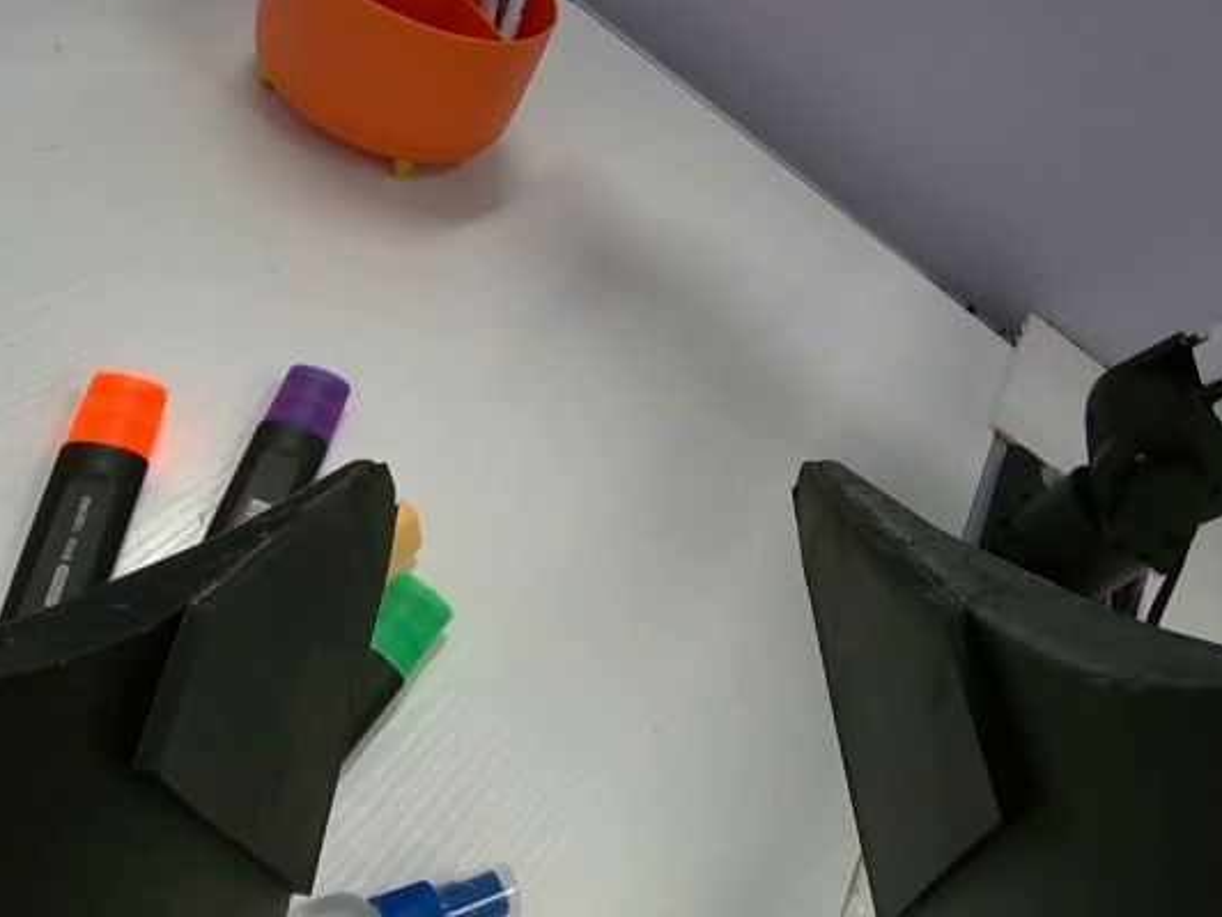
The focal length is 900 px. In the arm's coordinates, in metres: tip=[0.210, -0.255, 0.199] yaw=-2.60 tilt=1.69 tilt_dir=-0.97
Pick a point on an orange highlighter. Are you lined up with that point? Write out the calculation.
Orange highlighter: pixel (97, 479)
Spot straight below the gripper: (339, 852)
Error right in the image ≈ -0.105 m
Error up in the image ≈ 0.093 m
Image right, in the arm's axes = (cos(yaw), sin(yaw)) = (cos(-2.60), sin(-2.60)) = (-0.857, -0.516)
Image up, in the arm's axes = (-sin(yaw), cos(yaw)) = (0.516, -0.857)
Move = error right × image right + error up × image up = -0.105 × (-0.857, -0.516) + 0.093 × (0.516, -0.857) = (0.138, -0.026) m
New position = tip + move = (0.210, -0.255) + (0.138, -0.026) = (0.348, -0.281) m
Length of the move = √(0.138² + (-0.026)²) = 0.140 m
Lined up (within 0.02 m)? 0.140 ≥ 0.02, so no
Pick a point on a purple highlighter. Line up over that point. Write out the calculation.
Purple highlighter: pixel (281, 463)
Spot straight below the gripper: (339, 852)
Error right in the image ≈ -0.053 m
Error up in the image ≈ 0.119 m
Image right, in the arm's axes = (cos(yaw), sin(yaw)) = (cos(-2.60), sin(-2.60)) = (-0.857, -0.516)
Image up, in the arm's axes = (-sin(yaw), cos(yaw)) = (0.516, -0.857)
Move = error right × image right + error up × image up = -0.053 × (-0.857, -0.516) + 0.119 × (0.516, -0.857) = (0.107, -0.075) m
New position = tip + move = (0.210, -0.255) + (0.107, -0.075) = (0.317, -0.330) m
Length of the move = √(0.107² + (-0.075)²) = 0.131 m
Lined up before moving (within 0.02 m)? 0.131 ≥ 0.02, so no
